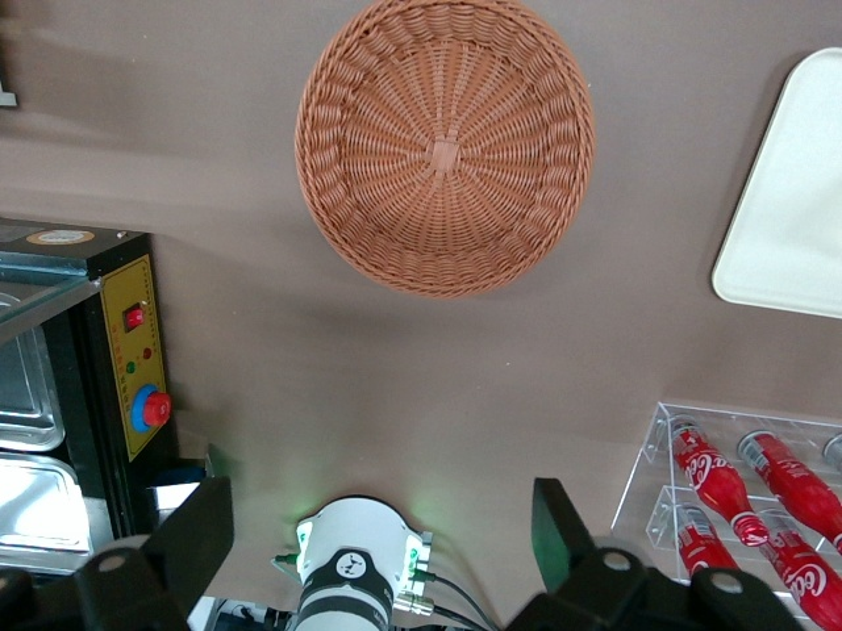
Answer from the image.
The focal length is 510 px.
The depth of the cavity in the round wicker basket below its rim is 4.6 cm.
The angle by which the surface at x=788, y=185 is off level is 0°.
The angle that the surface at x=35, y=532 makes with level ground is 1°.
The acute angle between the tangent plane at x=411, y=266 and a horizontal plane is 57°.
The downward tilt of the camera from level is 67°.
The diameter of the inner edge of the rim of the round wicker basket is 27.4 cm.
